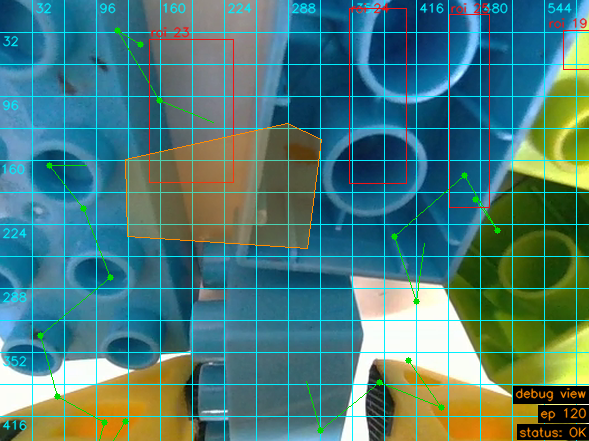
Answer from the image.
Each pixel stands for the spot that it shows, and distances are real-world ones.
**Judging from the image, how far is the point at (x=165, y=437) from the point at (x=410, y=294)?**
60 millimetres.

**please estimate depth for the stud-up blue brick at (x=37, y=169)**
52 millimetres.

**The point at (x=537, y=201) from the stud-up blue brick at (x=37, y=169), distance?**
81 millimetres.

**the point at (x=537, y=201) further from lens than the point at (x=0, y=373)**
Nope.

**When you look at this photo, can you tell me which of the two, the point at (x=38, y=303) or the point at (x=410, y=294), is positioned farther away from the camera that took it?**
The point at (x=410, y=294).

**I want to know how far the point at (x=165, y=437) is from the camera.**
64 millimetres.

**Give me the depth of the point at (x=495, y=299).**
82 millimetres.

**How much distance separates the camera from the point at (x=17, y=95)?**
50 millimetres.

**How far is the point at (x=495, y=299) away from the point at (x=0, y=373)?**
116 millimetres.

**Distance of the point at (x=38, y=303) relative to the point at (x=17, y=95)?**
34 millimetres.

